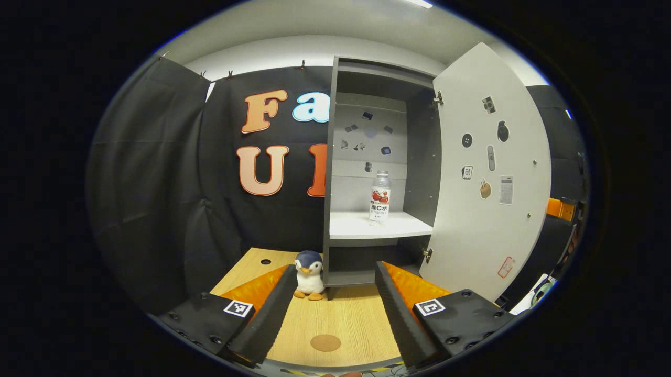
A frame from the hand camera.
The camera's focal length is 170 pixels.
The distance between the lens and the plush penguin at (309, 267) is 0.508m.
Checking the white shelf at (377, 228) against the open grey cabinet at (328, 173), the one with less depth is the open grey cabinet.
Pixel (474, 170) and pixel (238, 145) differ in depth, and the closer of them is pixel (474, 170).
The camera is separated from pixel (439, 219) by 0.451m.
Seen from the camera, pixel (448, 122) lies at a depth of 0.390m.
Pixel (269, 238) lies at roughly 0.935m from the camera.
